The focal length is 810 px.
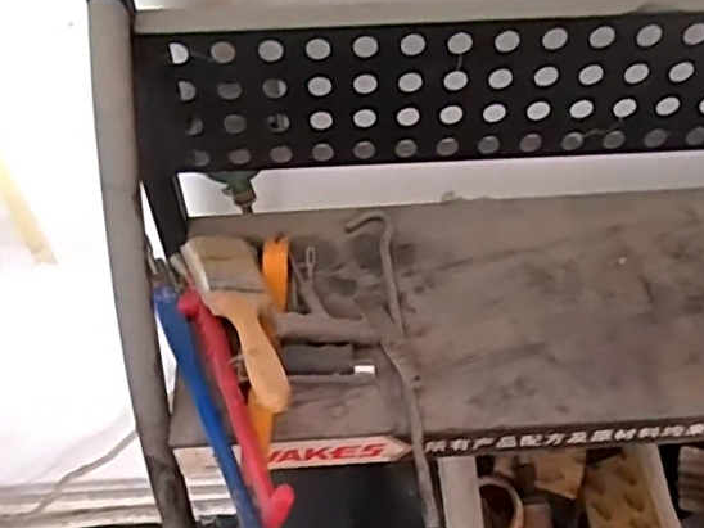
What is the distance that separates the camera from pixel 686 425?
1.914 ft

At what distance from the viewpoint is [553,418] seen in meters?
0.566

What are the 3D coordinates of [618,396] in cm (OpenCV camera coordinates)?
(18.8, 9.3, 57.3)

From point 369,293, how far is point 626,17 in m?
0.269

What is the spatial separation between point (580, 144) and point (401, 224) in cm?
15.8

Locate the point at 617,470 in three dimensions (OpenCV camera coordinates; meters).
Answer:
(0.290, 0.226, 0.888)

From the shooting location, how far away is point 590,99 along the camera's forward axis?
0.579 metres

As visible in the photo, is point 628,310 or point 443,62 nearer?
point 443,62

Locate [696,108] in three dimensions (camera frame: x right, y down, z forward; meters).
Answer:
(0.252, -0.114, 0.593)

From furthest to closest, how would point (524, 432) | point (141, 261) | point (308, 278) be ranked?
point (308, 278), point (524, 432), point (141, 261)

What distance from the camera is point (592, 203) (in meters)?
0.679

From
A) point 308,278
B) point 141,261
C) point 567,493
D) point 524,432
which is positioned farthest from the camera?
point 567,493

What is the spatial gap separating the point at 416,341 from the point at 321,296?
0.084 metres

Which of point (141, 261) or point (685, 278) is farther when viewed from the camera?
point (685, 278)

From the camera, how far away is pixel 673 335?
608 millimetres

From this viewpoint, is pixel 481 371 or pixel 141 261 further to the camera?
pixel 481 371

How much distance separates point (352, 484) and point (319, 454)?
0.358 meters

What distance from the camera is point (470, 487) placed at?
2.554ft

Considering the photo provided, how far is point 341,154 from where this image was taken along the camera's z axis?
60.9 cm

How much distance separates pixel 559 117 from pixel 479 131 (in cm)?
5.8

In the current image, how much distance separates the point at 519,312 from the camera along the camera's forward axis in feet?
2.030

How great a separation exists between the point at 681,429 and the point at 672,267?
0.133 metres

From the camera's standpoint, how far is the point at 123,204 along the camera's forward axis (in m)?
0.507
